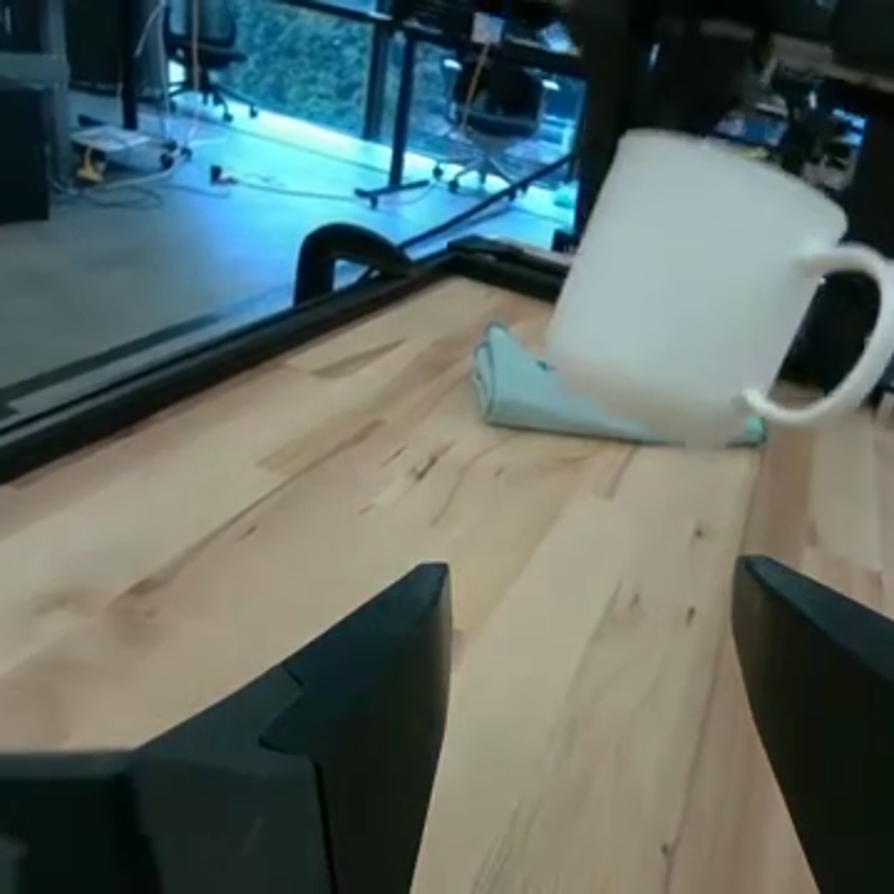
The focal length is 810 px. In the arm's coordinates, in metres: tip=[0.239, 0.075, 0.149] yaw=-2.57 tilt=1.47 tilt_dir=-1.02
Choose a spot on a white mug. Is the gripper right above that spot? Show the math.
White mug: at (708, 247)
Spot straight below the gripper: below the image
Error right in the image ≈ 0.047 m
Error up in the image ≈ 0.169 m
Image right, in the arm's axes = (cos(yaw), sin(yaw)) = (cos(-2.57), sin(-2.57)) = (-0.841, -0.541)
Image up, in the arm's axes = (-sin(yaw), cos(yaw)) = (0.541, -0.841)
Move = error right × image right + error up × image up = 0.047 × (-0.841, -0.541) + 0.169 × (0.541, -0.841) = (0.052, -0.168) m
Goal = tip + move = (0.239, 0.075) + (0.052, -0.168) = (0.291, -0.093) m
Distance to move = √(0.052² + (-0.168)²) = 0.176 m
Lined up (within 0.02 m)? 0.176 ≥ 0.02, so no
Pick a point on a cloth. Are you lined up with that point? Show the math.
Cloth: at (525, 401)
Spot straight below the gripper: below the image
Error right in the image ≈ 0.021 m
Error up in the image ≈ 0.393 m
Image right, in the arm's axes = (cos(yaw), sin(yaw)) = (cos(-2.57), sin(-2.57)) = (-0.841, -0.541)
Image up, in the arm's axes = (-sin(yaw), cos(yaw)) = (0.541, -0.841)
Move = error right × image right + error up × image up = 0.021 × (-0.841, -0.541) + 0.393 × (0.541, -0.841) = (0.195, -0.342) m
Goal = tip + move = (0.239, 0.075) + (0.195, -0.342) = (0.434, -0.267) m
Distance to move = √(0.195² + (-0.342)²) = 0.394 m
Lined up (within 0.02 m)? 0.394 ≥ 0.02, so no
